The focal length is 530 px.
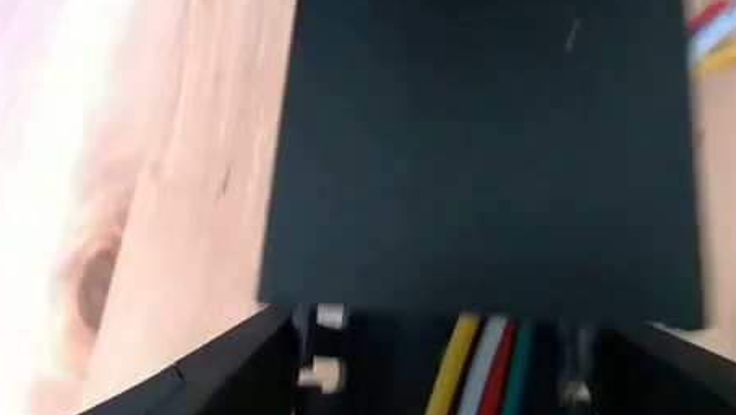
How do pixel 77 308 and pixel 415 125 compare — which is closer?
pixel 415 125

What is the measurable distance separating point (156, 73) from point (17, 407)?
11.1 centimetres

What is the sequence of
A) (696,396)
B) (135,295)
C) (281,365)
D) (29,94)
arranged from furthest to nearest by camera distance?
1. (29,94)
2. (135,295)
3. (281,365)
4. (696,396)

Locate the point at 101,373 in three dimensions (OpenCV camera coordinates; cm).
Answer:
(-7.6, 4.8, 15.1)

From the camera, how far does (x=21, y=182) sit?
17.8 centimetres

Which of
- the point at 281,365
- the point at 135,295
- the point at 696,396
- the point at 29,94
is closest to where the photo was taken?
the point at 696,396

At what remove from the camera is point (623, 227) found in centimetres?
7.3

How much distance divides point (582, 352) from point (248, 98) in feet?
0.417

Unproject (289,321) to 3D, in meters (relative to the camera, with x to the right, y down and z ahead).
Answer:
(-0.014, 0.020, 0.094)

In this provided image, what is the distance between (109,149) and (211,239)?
50 mm

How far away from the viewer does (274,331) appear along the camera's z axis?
8.8 cm

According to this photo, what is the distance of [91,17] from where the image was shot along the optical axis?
0.197 m

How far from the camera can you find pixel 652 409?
7.7cm

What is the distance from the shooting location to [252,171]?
6.41 inches

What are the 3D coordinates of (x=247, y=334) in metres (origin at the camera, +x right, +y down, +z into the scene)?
(-0.020, 0.021, 0.086)

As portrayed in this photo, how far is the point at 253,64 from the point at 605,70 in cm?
12.4

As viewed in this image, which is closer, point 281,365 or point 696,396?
point 696,396

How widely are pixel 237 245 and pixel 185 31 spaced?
82 mm

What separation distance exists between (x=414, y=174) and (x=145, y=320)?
110 millimetres

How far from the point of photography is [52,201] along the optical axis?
0.174 meters

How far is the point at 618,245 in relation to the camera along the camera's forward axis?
0.073 meters

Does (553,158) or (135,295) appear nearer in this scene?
(553,158)

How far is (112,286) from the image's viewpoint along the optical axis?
160 millimetres
